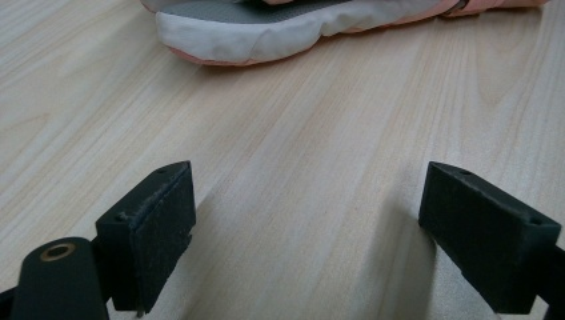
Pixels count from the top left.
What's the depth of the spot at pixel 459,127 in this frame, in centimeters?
Roughly 12.4cm from the viewpoint.

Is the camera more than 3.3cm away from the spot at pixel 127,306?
Yes.

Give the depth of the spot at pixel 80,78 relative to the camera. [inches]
It's 5.3in away.

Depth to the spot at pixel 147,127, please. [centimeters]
It's about 12.3cm away.

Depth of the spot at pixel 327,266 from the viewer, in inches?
I'd estimate 3.8in.

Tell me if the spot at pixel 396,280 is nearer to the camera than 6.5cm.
No.

